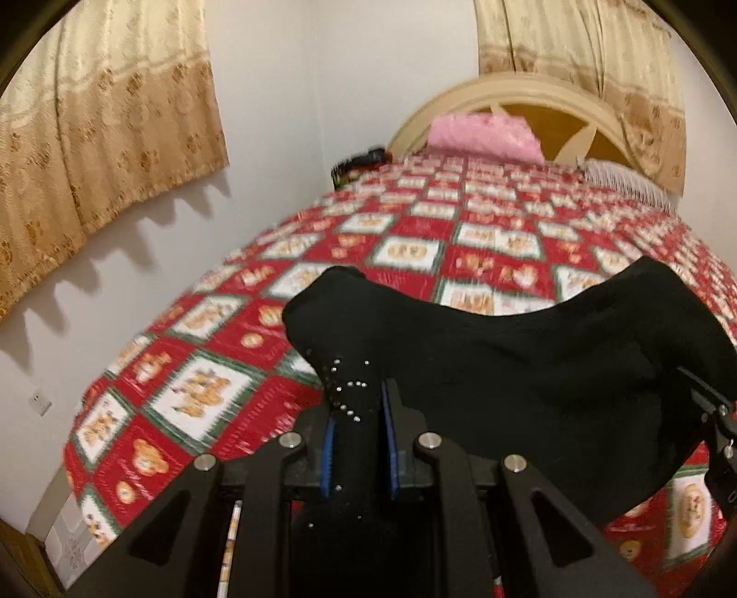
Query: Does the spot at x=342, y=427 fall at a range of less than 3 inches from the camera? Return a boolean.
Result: False
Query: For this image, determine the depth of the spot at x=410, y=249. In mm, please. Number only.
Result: 353
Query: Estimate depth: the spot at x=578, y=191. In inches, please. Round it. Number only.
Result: 25
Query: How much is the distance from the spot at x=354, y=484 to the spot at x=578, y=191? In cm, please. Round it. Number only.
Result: 99
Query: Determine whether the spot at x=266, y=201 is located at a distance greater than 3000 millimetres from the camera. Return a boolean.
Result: False
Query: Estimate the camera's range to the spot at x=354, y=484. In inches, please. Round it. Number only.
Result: 3
